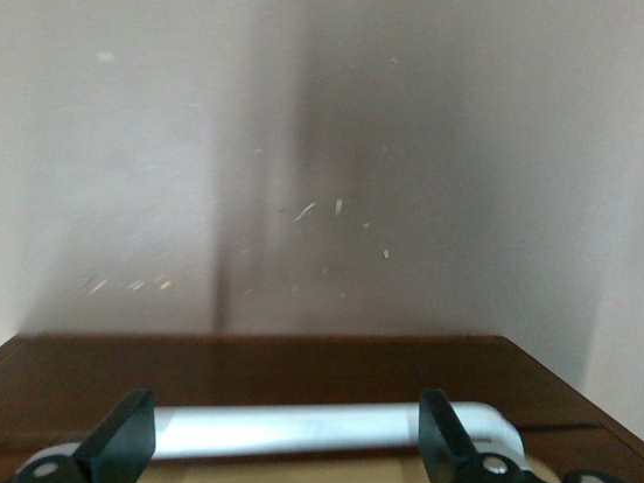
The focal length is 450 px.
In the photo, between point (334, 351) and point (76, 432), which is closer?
point (76, 432)

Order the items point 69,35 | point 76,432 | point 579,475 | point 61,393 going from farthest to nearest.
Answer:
1. point 69,35
2. point 61,393
3. point 76,432
4. point 579,475

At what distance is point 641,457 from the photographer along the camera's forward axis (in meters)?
0.21

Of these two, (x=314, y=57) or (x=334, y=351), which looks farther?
(x=334, y=351)

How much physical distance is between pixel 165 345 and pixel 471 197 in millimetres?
231

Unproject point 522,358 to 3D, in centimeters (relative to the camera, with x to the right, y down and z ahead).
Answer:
(13.5, 7.9, 30.8)

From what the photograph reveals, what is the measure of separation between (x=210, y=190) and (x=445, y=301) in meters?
0.18

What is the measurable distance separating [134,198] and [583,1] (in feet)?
1.06

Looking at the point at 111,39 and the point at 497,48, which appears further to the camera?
the point at 497,48

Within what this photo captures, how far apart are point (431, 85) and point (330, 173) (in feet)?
0.29

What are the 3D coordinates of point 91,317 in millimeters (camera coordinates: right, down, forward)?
(-151, 50, 292)

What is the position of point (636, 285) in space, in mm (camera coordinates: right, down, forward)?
(247, 34, 357)

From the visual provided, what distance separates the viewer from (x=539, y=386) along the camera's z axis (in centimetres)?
27.0

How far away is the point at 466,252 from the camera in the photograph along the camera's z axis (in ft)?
1.07

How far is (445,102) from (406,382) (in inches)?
7.16

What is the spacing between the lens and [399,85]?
0.29 m

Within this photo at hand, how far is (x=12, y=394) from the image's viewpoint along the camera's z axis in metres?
0.22

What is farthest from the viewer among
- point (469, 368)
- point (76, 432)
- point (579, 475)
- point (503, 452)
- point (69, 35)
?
point (469, 368)

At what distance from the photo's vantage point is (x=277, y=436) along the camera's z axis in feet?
0.56

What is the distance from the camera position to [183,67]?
26.9cm

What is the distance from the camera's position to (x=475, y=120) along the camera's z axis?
1.009 feet

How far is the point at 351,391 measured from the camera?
0.25 meters
